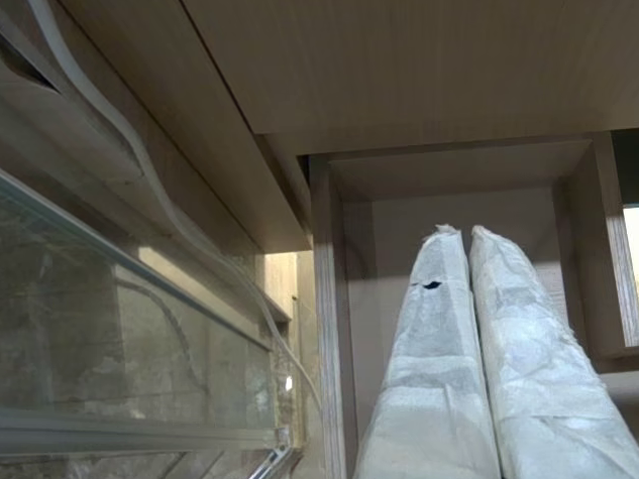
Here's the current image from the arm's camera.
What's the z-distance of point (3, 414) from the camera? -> 33.6 cm.
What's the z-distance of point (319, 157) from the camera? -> 61.6 cm.
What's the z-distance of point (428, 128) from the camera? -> 52.5 cm.
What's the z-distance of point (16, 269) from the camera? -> 36.6 cm.
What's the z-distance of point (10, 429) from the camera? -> 34.2 cm.
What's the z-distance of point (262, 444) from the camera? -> 79.3 cm.
